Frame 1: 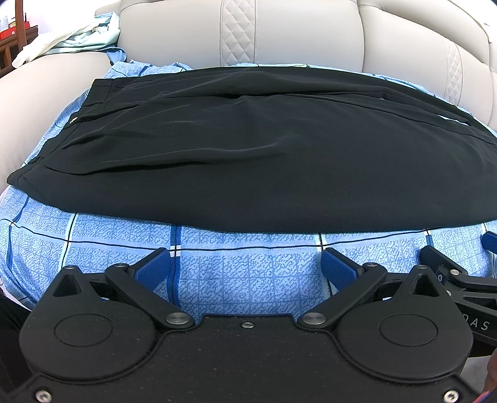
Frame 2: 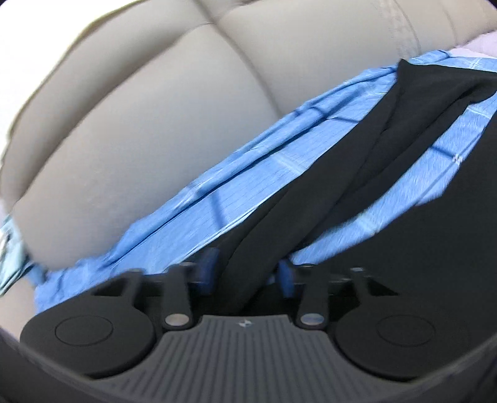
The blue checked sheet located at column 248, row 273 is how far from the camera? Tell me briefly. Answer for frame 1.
14.2 cm.
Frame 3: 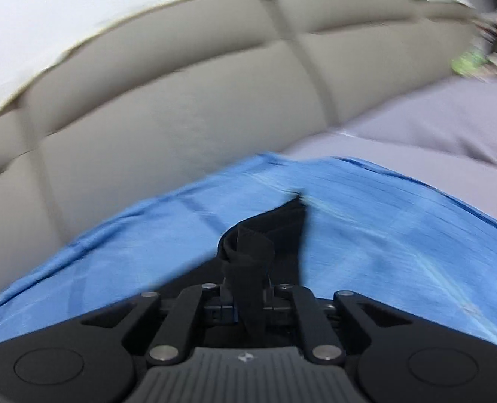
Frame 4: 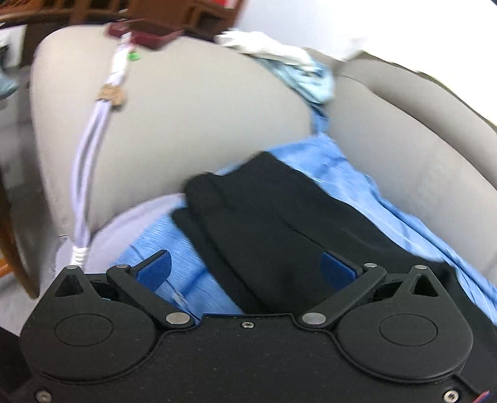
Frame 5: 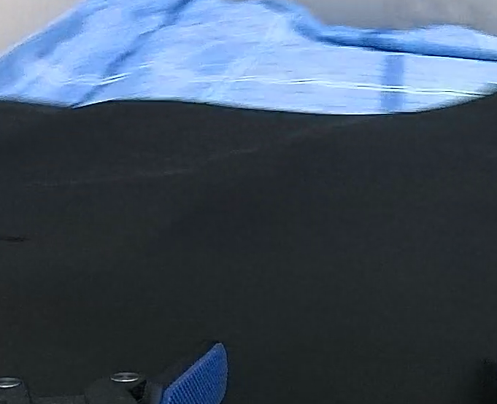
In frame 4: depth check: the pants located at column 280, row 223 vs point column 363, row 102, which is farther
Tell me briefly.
Point column 363, row 102 is the more distant one.
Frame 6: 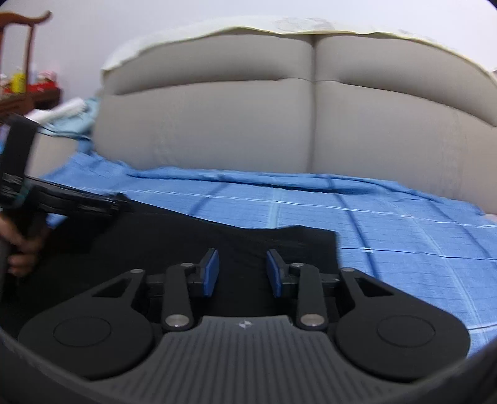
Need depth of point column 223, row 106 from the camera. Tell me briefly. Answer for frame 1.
25.7 cm, roughly.
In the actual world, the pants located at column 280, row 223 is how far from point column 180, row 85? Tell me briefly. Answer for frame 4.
~19.5 cm
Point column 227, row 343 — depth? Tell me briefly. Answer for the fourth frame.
Around 5.0 cm.
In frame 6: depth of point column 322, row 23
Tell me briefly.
46.9 cm from the camera.
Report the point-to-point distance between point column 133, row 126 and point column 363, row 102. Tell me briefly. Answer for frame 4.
Close to 56.6 cm.
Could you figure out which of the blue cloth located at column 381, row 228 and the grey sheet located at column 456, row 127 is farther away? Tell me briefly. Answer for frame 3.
It's the grey sheet.
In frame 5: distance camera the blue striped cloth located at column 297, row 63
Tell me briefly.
39.5 cm or so.
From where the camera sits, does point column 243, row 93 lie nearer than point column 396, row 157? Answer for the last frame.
no
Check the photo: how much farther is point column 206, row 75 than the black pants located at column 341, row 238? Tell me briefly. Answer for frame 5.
by 17.5 cm
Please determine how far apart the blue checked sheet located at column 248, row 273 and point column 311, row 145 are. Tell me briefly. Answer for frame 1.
My estimate is 12.9 cm.
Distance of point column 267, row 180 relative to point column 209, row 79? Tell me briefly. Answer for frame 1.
Straight line: 20.4 cm.
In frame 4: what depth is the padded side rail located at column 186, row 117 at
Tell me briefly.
Maybe 24.4 cm.
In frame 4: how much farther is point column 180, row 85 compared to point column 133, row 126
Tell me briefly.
It's 5.3 cm deeper.
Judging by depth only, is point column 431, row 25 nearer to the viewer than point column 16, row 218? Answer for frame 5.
no
